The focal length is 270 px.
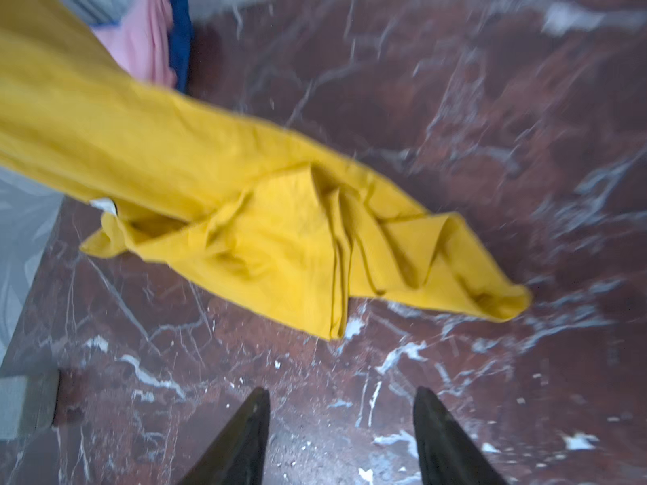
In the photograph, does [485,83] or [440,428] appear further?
[485,83]

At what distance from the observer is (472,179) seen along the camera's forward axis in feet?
0.714

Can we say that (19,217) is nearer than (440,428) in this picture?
No

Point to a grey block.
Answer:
(1, 407)

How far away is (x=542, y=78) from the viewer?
212 millimetres

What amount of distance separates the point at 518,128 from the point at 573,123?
0.116 feet

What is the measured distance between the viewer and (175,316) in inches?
12.65

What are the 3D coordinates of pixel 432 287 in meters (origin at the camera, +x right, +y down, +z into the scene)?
(0.081, 0.032, 0.200)

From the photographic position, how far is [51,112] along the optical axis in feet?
0.628

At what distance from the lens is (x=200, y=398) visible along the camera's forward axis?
280mm

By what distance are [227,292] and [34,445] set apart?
0.362 meters

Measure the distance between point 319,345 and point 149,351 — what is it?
0.708 ft

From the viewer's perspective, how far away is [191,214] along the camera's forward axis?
0.854 ft

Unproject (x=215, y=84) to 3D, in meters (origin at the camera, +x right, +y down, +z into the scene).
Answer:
(-0.149, -0.205, 0.390)

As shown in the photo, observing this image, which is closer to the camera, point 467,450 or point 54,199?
point 467,450

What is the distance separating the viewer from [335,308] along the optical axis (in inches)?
9.09

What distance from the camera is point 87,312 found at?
0.392m

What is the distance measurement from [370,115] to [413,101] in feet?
0.138
